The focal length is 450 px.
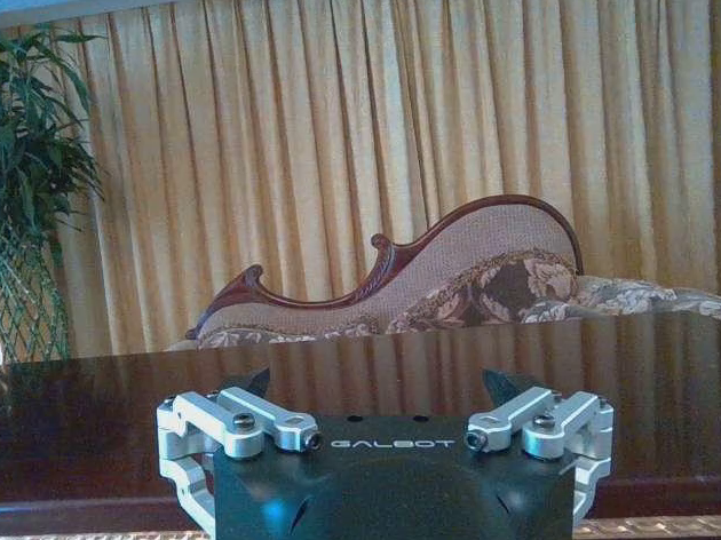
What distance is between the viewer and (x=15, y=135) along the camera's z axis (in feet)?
5.61

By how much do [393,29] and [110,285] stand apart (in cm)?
210.2

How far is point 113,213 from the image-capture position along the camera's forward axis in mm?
2548

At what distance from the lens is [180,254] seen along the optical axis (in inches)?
100.31

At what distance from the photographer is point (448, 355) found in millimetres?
586

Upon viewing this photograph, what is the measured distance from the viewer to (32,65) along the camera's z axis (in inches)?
79.15

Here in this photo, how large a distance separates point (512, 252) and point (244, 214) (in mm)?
1487

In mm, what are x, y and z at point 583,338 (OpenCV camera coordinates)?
(304, 93, 612)

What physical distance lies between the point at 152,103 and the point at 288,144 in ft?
2.66

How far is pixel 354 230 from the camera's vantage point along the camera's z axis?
243.8 cm

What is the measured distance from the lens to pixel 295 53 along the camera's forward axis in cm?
238.7

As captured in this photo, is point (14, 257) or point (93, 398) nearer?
point (93, 398)

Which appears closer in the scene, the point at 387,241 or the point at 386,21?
the point at 387,241

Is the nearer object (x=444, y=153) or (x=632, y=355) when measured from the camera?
(x=632, y=355)

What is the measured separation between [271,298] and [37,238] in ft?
3.55

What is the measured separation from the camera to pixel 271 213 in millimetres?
2469

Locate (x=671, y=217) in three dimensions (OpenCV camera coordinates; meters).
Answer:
(1.620, -0.272, 2.335)
